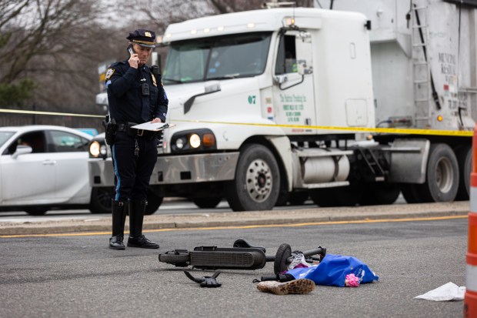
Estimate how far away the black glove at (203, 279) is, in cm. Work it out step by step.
Edges: (183, 272), (220, 273)
Actual size ~ 25.5 cm
Size in the image = sqrt((220 - 183)**2 + (273 - 272)**2) = 37 px
Focal length ~ 1980 px
Distance from the camera = focal length * actual size / size in the image = 1980 * 25.5 / 37 = 1364.6 cm
